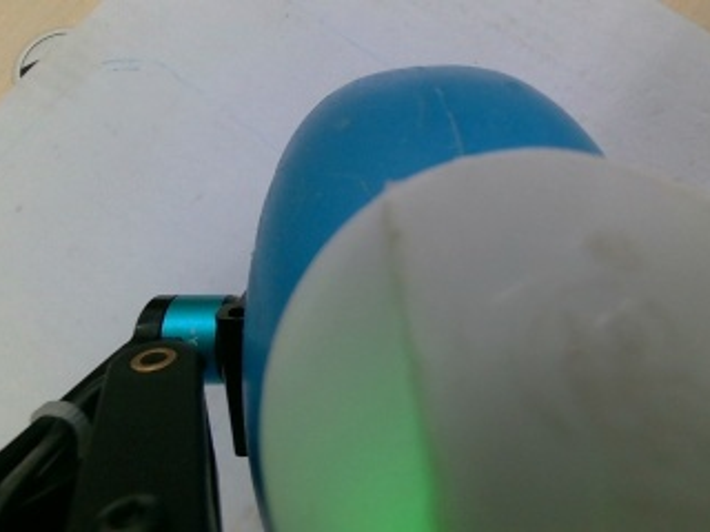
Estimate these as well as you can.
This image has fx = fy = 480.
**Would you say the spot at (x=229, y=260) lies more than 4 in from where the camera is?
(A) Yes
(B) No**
A

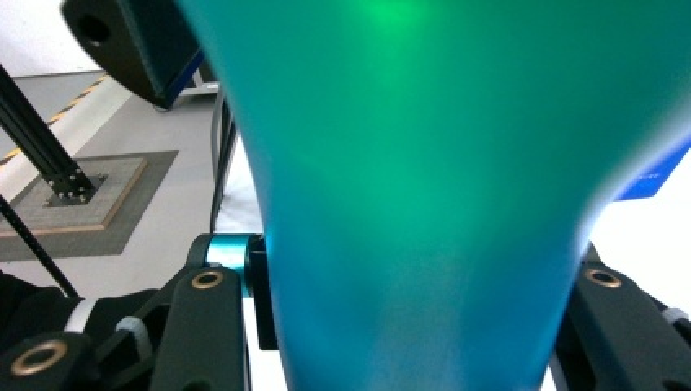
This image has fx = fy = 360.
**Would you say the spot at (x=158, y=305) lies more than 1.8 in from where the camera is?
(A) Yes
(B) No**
A

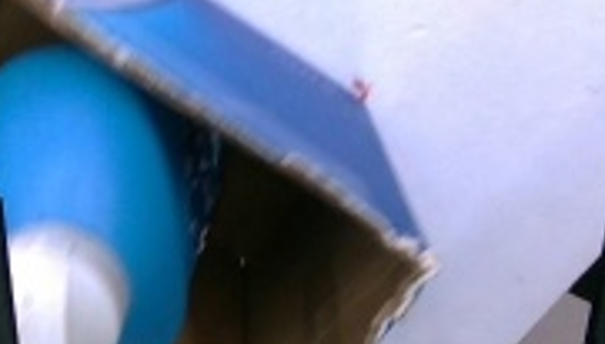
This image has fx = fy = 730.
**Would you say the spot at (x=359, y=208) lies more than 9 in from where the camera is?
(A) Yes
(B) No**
B

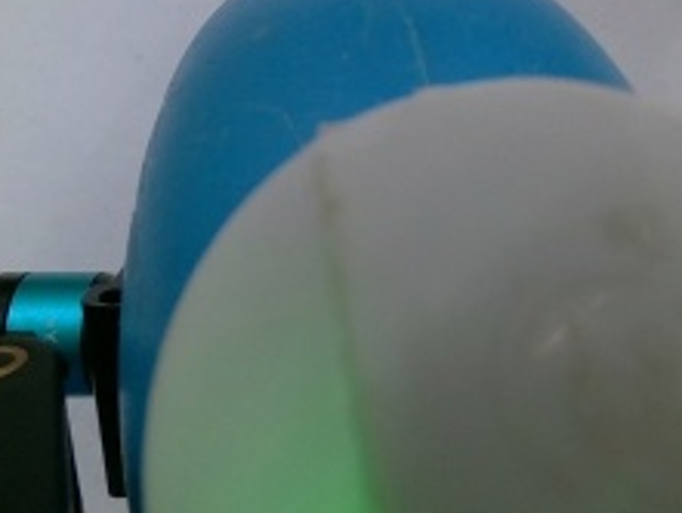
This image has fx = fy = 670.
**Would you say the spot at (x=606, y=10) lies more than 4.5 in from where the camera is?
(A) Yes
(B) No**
A

